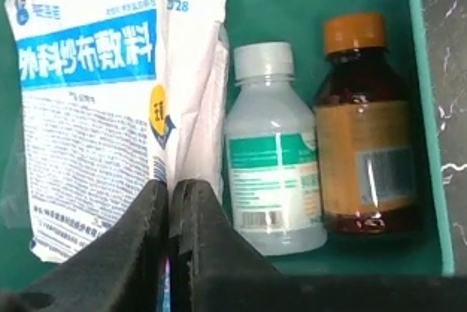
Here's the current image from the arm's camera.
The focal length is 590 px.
Jaw opening for the brown bottle at pixel (x=364, y=154) (centimetres)? 3.9 cm
Depth of the brown bottle at pixel (x=364, y=154) from the viewer (centimetres)? 24.9 cm
What size is the brown bottle at pixel (x=364, y=154) along its longest edge (centimetres)? 9.5 cm
